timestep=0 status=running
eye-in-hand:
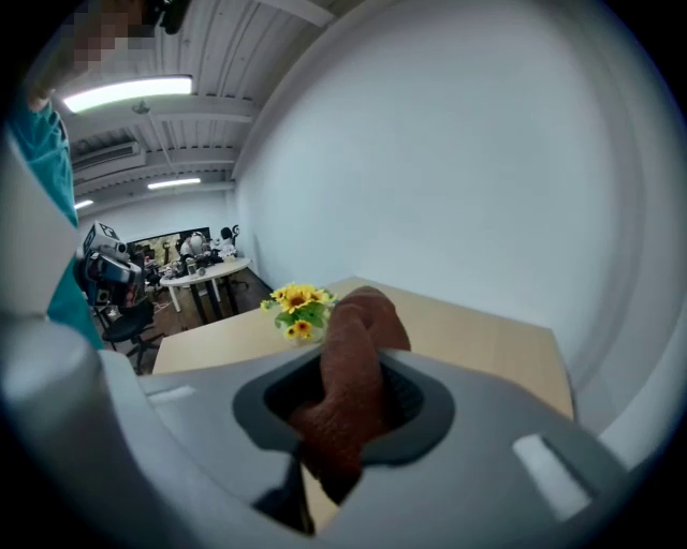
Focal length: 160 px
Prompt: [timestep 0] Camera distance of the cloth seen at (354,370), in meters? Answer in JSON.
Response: {"value_m": 0.07}

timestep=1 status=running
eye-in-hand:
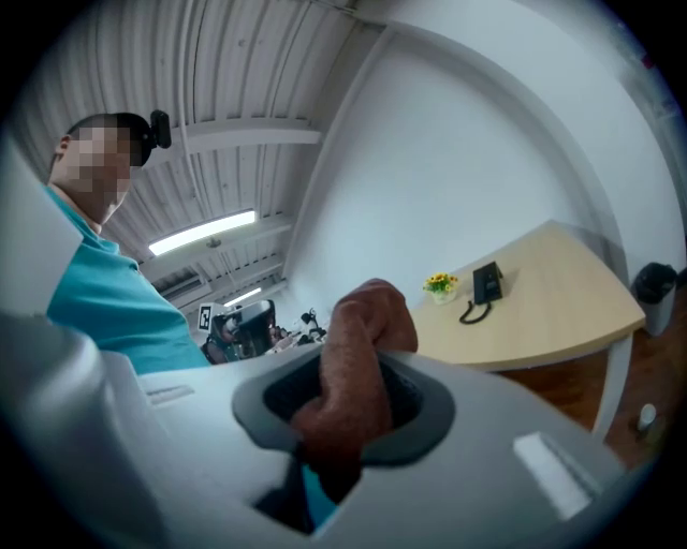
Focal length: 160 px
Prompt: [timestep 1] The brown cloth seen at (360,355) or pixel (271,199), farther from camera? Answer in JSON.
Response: {"value": "pixel (271,199)"}

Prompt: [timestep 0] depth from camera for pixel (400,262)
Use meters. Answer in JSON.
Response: {"value_m": 0.73}

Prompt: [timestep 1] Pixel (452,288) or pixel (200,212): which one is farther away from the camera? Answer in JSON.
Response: {"value": "pixel (200,212)"}

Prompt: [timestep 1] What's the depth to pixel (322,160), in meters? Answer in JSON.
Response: {"value_m": 1.72}

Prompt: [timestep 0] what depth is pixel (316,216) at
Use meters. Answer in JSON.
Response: {"value_m": 1.18}

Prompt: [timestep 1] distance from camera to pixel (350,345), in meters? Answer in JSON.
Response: {"value_m": 0.08}

